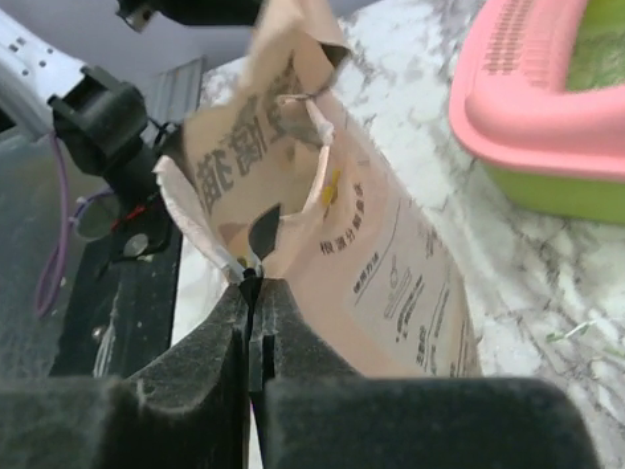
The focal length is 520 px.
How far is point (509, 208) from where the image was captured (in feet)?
1.354

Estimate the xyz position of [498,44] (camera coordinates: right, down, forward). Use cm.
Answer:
(14.0, -14.4, 39.7)

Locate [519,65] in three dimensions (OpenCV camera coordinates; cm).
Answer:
(14.8, -12.1, 37.7)

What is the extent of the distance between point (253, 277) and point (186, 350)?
0.160 feet

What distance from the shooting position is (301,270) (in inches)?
6.08

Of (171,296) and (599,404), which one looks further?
(171,296)

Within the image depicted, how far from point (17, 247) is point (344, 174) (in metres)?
0.588

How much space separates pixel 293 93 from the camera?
0.179 metres

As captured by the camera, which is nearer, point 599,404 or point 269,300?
point 269,300

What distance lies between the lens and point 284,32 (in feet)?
0.554

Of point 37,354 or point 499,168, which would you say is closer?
point 499,168

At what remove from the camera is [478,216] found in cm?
41.7

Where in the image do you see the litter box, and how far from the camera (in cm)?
(571, 126), 31.1 cm

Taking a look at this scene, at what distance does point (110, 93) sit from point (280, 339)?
18.66 inches

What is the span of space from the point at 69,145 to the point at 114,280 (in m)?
0.143

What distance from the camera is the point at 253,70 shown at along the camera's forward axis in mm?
169

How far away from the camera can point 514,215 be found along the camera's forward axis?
407 mm

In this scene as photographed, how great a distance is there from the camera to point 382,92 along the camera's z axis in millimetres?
568
